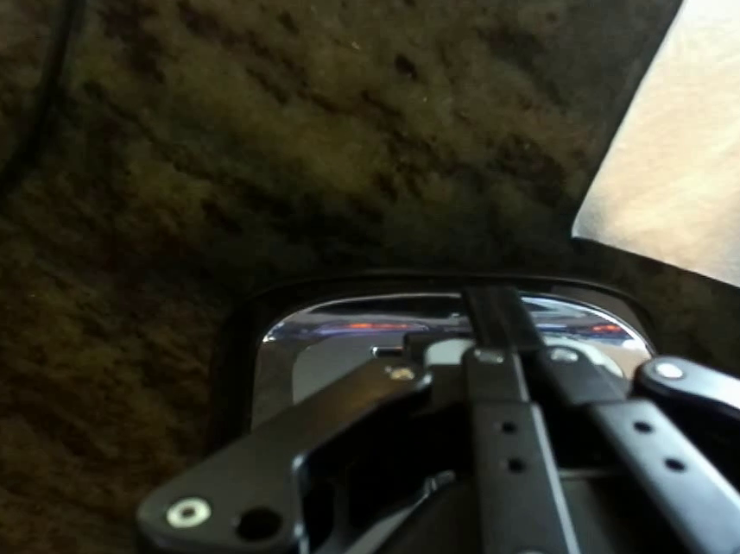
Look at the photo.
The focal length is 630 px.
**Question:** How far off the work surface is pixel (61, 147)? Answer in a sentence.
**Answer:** Its height is 0 millimetres.

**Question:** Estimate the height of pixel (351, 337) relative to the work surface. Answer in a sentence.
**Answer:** Its height is 52 millimetres.

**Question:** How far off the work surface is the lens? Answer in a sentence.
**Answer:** It's 225 millimetres up.

